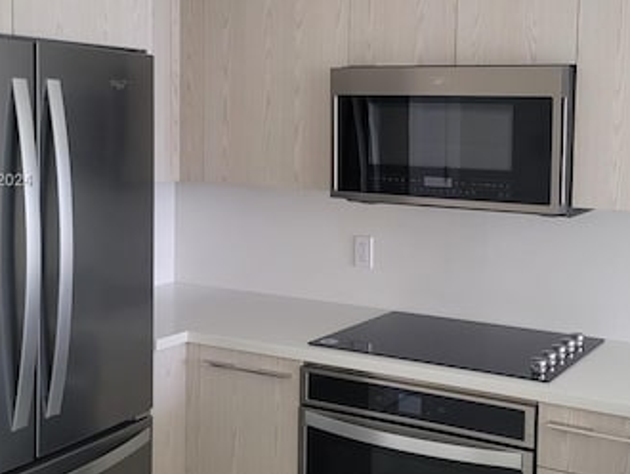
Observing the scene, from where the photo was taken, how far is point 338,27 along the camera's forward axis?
9.05 feet

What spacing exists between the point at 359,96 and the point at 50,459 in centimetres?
130

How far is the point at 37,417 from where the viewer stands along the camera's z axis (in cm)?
224

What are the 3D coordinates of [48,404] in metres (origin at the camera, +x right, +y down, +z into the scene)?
(-0.64, 0.40, 2.26)

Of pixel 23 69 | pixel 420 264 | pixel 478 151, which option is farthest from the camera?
pixel 420 264

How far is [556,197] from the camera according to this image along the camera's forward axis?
2.35 m

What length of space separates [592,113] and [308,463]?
51.4 inches

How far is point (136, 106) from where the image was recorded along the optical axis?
95.7 inches

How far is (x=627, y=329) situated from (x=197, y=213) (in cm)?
172

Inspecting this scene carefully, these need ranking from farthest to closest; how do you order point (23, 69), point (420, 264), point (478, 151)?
1. point (420, 264)
2. point (478, 151)
3. point (23, 69)

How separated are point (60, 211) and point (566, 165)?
131 cm

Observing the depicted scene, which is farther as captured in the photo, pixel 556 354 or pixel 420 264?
pixel 420 264

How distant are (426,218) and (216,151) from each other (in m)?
0.76

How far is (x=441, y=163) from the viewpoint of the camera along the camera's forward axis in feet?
8.33

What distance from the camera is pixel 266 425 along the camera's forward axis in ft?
8.97

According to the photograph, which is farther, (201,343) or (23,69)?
(201,343)

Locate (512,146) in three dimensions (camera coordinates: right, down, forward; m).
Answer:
(0.55, -0.25, 2.41)

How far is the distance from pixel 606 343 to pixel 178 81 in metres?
1.69

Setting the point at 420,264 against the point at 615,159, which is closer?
the point at 615,159

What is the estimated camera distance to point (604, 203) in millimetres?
2346

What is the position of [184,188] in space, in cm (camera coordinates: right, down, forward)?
(-52, -20, 358)

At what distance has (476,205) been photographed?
248 centimetres

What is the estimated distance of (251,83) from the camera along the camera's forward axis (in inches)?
117
